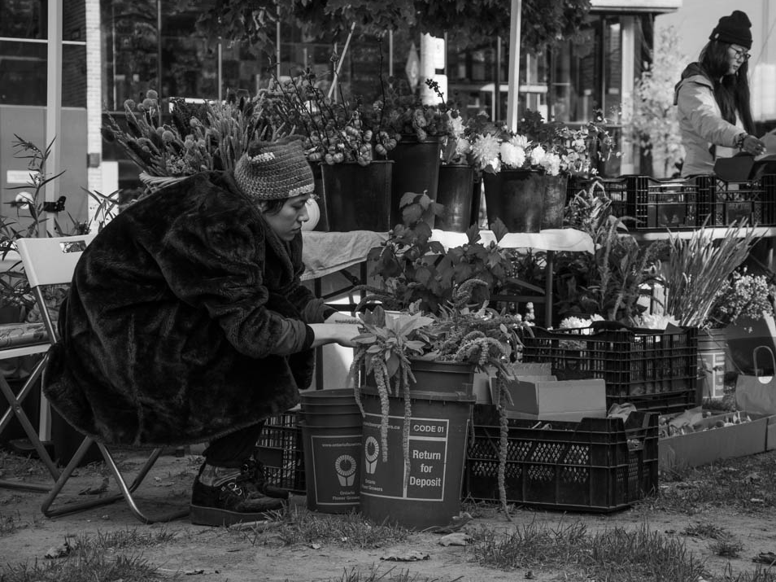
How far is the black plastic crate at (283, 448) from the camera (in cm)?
934.3
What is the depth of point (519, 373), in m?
9.583
